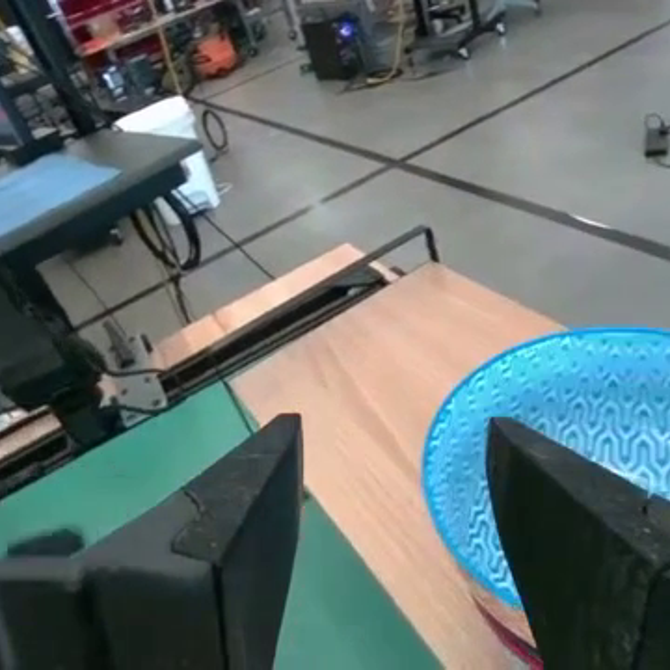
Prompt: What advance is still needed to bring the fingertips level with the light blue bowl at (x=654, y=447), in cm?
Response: 9

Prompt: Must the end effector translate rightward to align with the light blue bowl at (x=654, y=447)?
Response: yes

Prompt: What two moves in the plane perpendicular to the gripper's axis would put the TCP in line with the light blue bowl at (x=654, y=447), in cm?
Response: right by 10, down by 5

